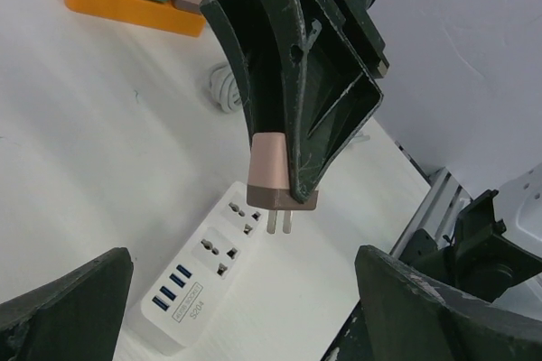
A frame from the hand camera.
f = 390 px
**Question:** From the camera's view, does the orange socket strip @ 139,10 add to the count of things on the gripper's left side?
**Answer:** Yes.

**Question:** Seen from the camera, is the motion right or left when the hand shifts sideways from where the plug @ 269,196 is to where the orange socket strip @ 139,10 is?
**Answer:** Left.

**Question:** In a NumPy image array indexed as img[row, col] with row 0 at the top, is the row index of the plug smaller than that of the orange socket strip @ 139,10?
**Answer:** No.

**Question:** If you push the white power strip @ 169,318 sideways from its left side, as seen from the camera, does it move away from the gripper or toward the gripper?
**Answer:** Toward the gripper.

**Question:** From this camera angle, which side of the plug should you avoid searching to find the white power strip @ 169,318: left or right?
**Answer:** Right.

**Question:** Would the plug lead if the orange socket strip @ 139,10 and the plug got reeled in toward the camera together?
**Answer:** Yes.

